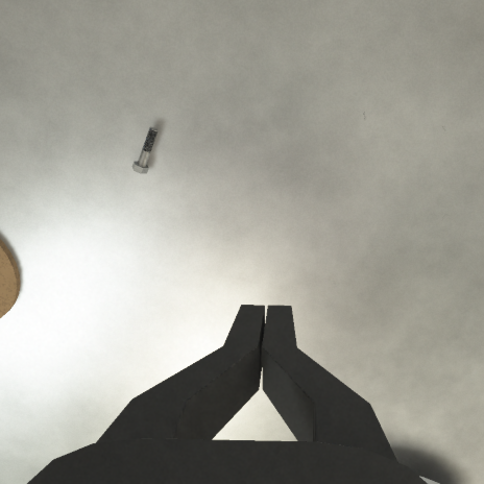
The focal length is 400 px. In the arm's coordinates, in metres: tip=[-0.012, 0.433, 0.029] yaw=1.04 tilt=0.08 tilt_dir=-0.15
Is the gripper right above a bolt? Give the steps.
Bolt: at (145, 152)
Going straight down, the gripper lands at: (275, 207)
Error right in the picture ~ -0.071 m
Error up in the picture ~ 0.035 m
Picture right, in the arm's axes = (cos(yaw), sin(yaw)) = (cos(1.04), sin(1.04)) = (0.506, 0.862)
Picture up, in the arm's axes = (-sin(yaw), cos(yaw)) = (-0.862, 0.506)
Move = error right * picture right + error up * picture up = -0.071 * (0.506, 0.862) + 0.035 * (-0.862, 0.506) = (-0.066, -0.043) m
New position = tip + move = (-0.012, 0.433) + (-0.066, -0.043) = (-0.078, 0.390) m
Distance to move = sqrt((-0.066)**2 + (-0.043)**2) = 0.079 m
Lined up (within 0.02 m)? 0.079 >= 0.02, so no
